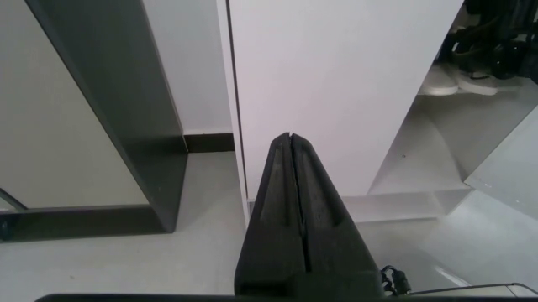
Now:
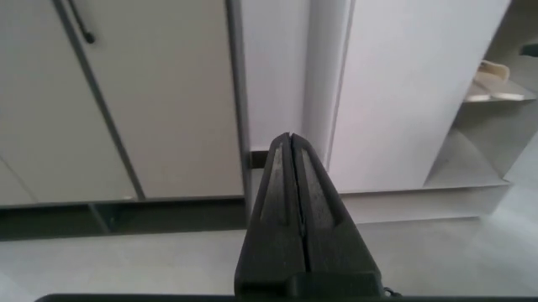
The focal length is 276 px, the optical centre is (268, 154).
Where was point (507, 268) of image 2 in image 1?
[454, 281]
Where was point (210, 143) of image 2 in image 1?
[80, 151]
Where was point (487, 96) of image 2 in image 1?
[453, 88]
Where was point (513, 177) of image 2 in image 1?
[475, 181]
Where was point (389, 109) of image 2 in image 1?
[312, 110]
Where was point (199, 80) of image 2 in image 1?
[23, 76]
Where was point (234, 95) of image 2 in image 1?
[85, 94]
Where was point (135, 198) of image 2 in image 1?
[13, 209]
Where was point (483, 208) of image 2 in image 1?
[441, 209]
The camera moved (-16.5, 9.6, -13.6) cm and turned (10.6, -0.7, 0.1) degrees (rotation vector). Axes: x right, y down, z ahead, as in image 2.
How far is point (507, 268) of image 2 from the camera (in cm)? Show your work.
Same point in image 1: (454, 281)
Lens distortion: small
With the camera's turn undone = (454, 281) rotated by (-10.6, 0.7, -0.1) degrees = (481, 351)
Shift in y = 351 - 268 = 83 px
Pixels from centre = 351 - 154 = 197 px
Depth = (focal length * move down - pixels from centre * move ahead) / shift = (276 * 9.6 - 197 * (-13.6)) / 83 = (2649.6 - (-2679.2)) / 83 = 5328.8 / 83 = 64.2 cm
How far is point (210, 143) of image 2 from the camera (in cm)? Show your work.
Same point in image 1: (80, 151)
Lens distortion: small
With the camera's turn undone = (80, 151) rotated by (-10.6, 0.7, -0.1) degrees = (82, 203)
Shift in x = 82 - 210 = -128 px
Pixels from centre = 82 - 268 = -186 px
Depth = (focal length * move right - pixels from centre * move ahead) / shift = (276 * (-16.5) - (-186) * (-13.6)) / (-128) = (-4554 - 2529.6) / (-128) = -7083.6 / (-128) = 55.3 cm
